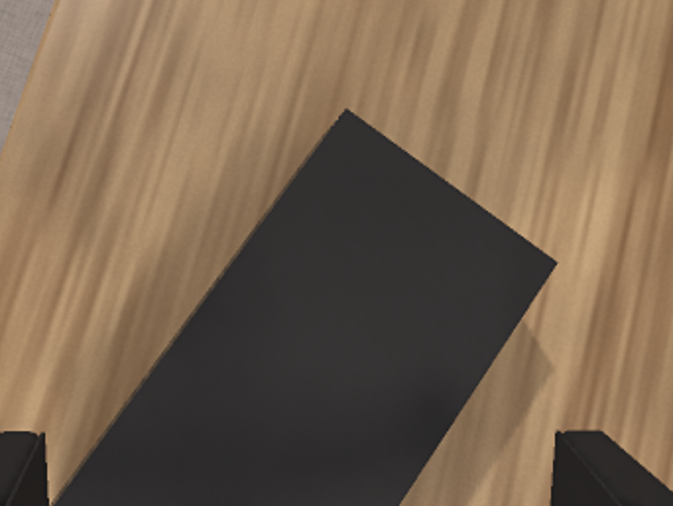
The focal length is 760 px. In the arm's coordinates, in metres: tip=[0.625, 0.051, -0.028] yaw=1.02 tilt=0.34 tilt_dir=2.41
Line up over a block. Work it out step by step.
Block: pixel (294, 404)
Going straight down, the gripper lands at: (278, 449)
Offset right in the image ≈ 0.004 m
Offset up in the image ≈ 0.009 m
Image right, in the arm's axes = (cos(yaw), sin(yaw)) = (cos(1.02), sin(1.02)) = (0.523, 0.852)
Image up, in the arm's axes = (-sin(yaw), cos(yaw)) = (-0.852, 0.523)
Move = offset right × image right + offset up × image up = 0.004 × (0.523, 0.852) + 0.009 × (-0.852, 0.523) = (-0.006, 0.008) m
Target = tip + move = (0.625, 0.051) + (-0.006, 0.008) = (0.619, 0.059) m
Distance to move = √((-0.006)² + 0.008²) = 0.010 m
Lined up already (within 0.02 m)? 0.010 < 0.02, so yes
